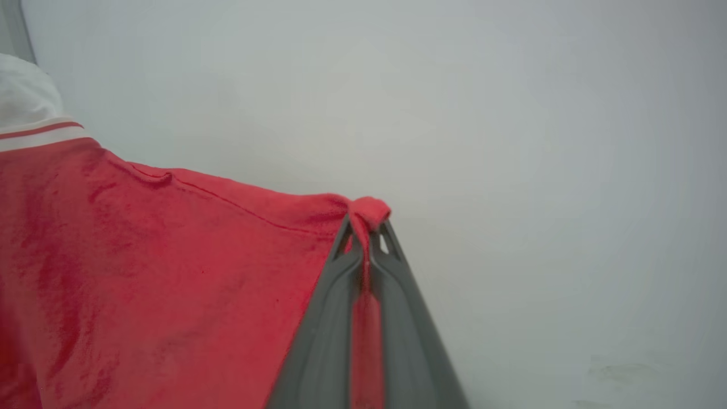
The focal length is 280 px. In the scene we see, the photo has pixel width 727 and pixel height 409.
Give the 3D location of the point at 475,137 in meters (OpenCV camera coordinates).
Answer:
(0.146, -0.081, 0.354)

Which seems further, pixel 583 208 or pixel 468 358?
pixel 468 358

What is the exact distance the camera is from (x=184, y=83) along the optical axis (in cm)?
49.7

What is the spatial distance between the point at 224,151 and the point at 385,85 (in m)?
0.34

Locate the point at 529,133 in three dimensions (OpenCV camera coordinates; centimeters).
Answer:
(20.3, -8.1, 32.9)

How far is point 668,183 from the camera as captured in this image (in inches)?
11.57

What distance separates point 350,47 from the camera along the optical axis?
0.37 m

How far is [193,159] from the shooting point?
1.854 ft

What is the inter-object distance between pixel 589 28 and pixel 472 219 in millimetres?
254

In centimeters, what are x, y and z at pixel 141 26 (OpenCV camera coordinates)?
(-40.3, -31.8, 48.5)

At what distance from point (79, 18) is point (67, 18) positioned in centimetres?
5.1

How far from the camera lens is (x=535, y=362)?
444 mm

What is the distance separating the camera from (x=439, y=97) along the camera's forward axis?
13.84 inches

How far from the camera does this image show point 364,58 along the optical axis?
36.7 centimetres

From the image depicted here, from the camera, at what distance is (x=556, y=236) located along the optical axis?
14.20 inches

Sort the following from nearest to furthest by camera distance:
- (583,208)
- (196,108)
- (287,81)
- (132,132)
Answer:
(583,208), (287,81), (196,108), (132,132)

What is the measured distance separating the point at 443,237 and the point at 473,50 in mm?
254

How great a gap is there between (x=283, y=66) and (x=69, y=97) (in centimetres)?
66.8

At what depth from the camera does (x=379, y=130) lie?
39.6 cm

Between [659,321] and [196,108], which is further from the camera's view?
[196,108]

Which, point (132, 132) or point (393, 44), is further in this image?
point (132, 132)

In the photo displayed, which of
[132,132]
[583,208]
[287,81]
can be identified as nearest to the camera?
[583,208]

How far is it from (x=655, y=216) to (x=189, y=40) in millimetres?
717
